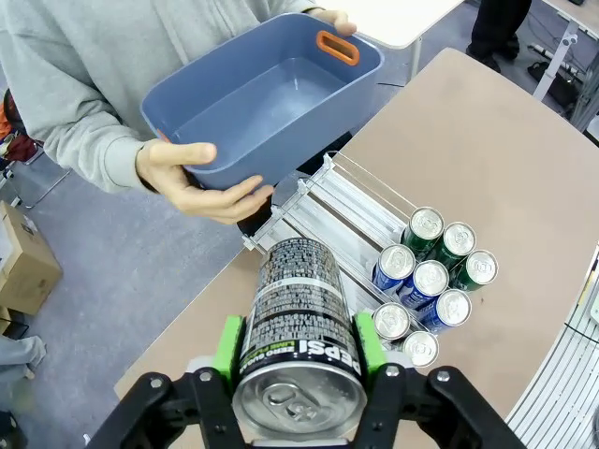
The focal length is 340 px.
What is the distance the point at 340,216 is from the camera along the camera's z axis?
640mm

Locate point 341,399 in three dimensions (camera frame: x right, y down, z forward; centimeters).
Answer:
(1.4, 6.0, 10.6)

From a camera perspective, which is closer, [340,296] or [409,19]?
[340,296]

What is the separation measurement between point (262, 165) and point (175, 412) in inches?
12.70

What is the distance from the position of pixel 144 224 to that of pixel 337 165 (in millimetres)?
1390

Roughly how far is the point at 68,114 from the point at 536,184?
2.935 ft

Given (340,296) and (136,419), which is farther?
(340,296)

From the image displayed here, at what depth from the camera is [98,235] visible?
1.725 m

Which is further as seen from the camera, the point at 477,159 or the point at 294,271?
the point at 477,159

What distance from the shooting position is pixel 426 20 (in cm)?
85.0

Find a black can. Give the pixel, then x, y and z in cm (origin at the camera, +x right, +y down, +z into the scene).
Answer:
(302, 323), at (0.1, 3.5, 11.9)

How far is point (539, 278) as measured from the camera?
0.546 m

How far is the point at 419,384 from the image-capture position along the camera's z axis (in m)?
0.099

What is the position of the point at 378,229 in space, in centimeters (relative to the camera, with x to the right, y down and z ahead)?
(14.5, 0.5, 61.8)

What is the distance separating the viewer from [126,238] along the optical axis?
1.691m

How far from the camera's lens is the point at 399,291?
54.4cm

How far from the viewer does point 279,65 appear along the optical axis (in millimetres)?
548

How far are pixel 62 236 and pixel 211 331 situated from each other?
178.8 centimetres
